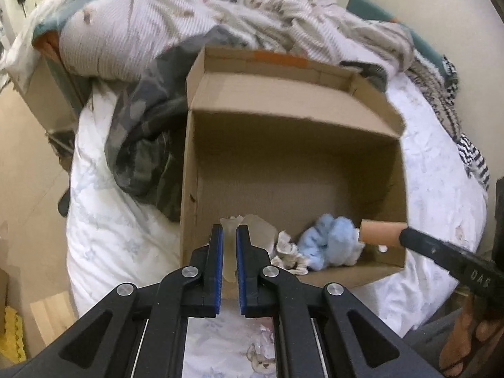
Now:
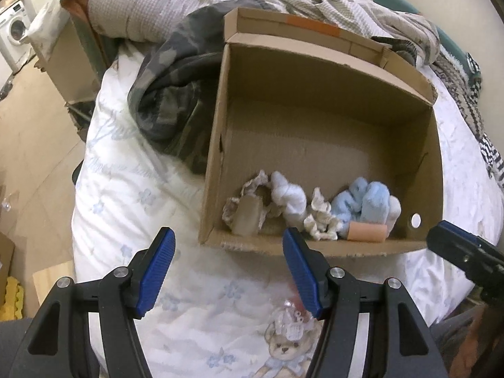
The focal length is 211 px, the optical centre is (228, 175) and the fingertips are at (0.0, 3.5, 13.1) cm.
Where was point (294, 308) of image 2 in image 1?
[269, 332]
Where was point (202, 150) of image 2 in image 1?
[177, 201]
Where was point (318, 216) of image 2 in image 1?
[284, 256]
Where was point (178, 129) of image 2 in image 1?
[153, 183]
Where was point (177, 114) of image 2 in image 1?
[151, 172]
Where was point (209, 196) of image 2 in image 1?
[185, 245]
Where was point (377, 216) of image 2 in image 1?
[342, 249]
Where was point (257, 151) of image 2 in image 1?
[227, 198]
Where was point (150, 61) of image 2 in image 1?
[122, 111]
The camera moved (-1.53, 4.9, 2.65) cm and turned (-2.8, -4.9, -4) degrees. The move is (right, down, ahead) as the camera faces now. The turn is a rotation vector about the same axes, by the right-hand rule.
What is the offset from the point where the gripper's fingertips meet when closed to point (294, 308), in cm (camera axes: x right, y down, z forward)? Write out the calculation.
In image 1: (269, 332)
Lens distortion: too large to triangulate
Depth by eye ≈ 20.0 cm
Right of the camera ≈ 7.5 cm
Down from the camera ≈ 15.4 cm
From the fingertips = (right, down, depth) - fingertips = (7.5, 15.4, 20.0) - (0.0, 3.5, 13.1) = (7.5, 11.9, 6.9) cm
Between the fingers? no
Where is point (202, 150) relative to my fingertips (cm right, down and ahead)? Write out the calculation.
In image 1: (177, 201)
Lens distortion: small
Without the rotation = (177, 201) rotated by (2.8, 4.9, 4) degrees = (195, 187)
Disparity in y = 187 - 150 = 37 px
Pixels from centre = 187 - 175 = 12 px
Depth = (focal length · move down - pixels from centre · move ahead) / disparity = (211 · 4.9 - 12 · 2.65) / 37 = (1033.9 - 31.8) / 37 = 1002.1 / 37 = 27.1 cm
Right of the camera = (x - centre x) · depth / focal length = (202 - 228) · 27.1 / 211 = -3.3 cm
Down from the camera = (y - centre y) · depth / focal length = (150 - 175) · 27.1 / 211 = -3.2 cm
From the fingertips = (right, down, depth) - fingertips = (-3.3, -3.2, 27.1) - (0.0, 3.5, 13.1) = (-3.3, -6.7, 14.0) cm
Between the fingers? no
